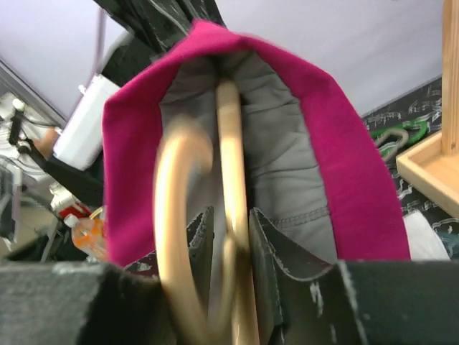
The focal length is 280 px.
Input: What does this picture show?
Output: A wrist or gripper camera's view of dark gripper fingers at a long, light wooden object with a curved part, in front of a grey fabric item with a wide magenta border, with assorted clutter around it.
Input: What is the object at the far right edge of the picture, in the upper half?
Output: It is a light wooden object with an upright post and a tray-like frame.
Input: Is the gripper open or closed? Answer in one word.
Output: Closed
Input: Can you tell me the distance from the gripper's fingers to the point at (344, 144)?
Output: 7.3 centimeters
